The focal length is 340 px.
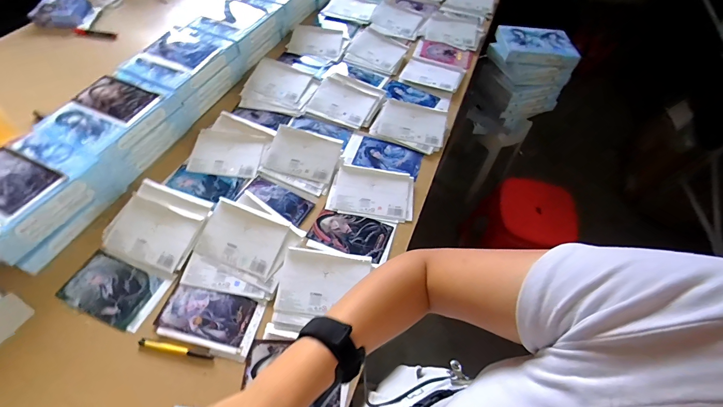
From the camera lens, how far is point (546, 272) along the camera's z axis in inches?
9.18

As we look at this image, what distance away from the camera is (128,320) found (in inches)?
25.04

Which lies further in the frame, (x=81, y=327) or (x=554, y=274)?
(x=81, y=327)

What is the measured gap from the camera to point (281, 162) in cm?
85.1

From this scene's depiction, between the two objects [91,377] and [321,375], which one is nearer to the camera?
[321,375]

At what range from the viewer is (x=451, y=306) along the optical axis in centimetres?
31.0

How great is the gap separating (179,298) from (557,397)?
0.667 metres

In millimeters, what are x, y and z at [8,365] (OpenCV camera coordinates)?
(-614, 282, 583)

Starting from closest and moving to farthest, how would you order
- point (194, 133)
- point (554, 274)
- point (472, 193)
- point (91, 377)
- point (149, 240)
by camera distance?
point (554, 274) < point (91, 377) < point (149, 240) < point (194, 133) < point (472, 193)

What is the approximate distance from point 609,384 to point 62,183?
2.860ft

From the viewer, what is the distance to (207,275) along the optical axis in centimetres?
68.4

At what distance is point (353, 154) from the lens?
896mm

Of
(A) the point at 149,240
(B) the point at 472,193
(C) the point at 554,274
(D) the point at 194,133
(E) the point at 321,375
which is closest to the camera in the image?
(C) the point at 554,274

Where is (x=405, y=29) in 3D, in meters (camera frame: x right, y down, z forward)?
(0.163, -0.639, 1.235)

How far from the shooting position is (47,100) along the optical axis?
0.948 metres

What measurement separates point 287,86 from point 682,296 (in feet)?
3.280

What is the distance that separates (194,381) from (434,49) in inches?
47.15

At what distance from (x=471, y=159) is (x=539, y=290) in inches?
53.48

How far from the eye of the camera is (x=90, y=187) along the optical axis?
28.07 inches

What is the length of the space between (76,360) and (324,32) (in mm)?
1098

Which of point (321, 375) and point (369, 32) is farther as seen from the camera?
point (369, 32)

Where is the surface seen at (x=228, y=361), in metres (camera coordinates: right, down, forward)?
(-0.238, 0.284, 0.602)

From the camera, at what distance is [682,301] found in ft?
0.551
